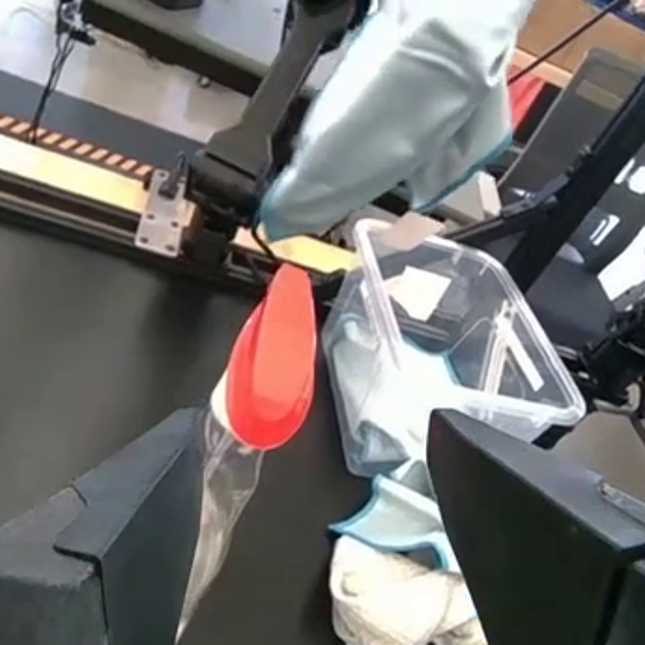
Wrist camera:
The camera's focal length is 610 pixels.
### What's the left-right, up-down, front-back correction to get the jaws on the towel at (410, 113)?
right: 8.4 centimetres; up: 6.2 centimetres; forward: 32.2 centimetres

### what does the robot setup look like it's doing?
it looks like robot arms are handling cloths around a clear bin, maybe sorting or tidying them.

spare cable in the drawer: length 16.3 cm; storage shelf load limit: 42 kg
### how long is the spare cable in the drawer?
16.3 cm

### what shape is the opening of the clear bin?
a rectangle with rounded corners

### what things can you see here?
a clear plastic bin, some pale cloths with blue edges, a red-topped clear item, a robot arm, dark gripper jaws and a black table.

